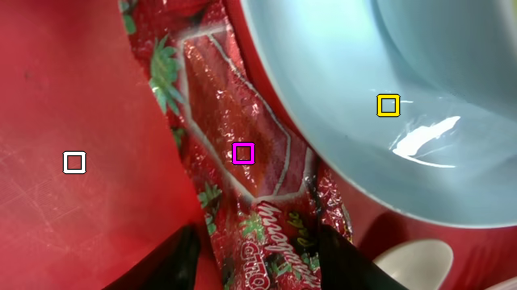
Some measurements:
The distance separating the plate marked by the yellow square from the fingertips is 3 inches.
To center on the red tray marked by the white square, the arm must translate left.
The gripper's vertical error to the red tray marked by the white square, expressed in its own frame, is 1 inch up.
